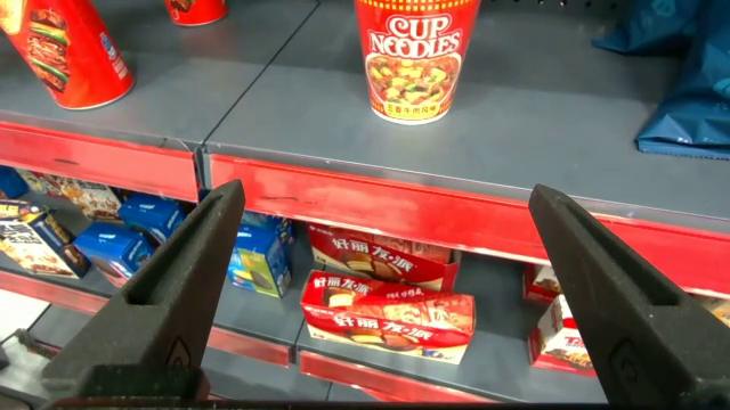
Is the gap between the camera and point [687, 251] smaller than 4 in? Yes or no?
no

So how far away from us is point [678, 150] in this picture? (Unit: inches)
It's roughly 10.6 in from the lens.

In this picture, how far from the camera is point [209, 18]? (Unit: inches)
Maybe 17.3 in.

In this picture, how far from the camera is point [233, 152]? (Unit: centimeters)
Around 29.3 cm.

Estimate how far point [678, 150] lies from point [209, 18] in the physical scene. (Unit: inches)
18.9 in or so.

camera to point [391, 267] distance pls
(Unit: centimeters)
Approximately 61.8 cm.

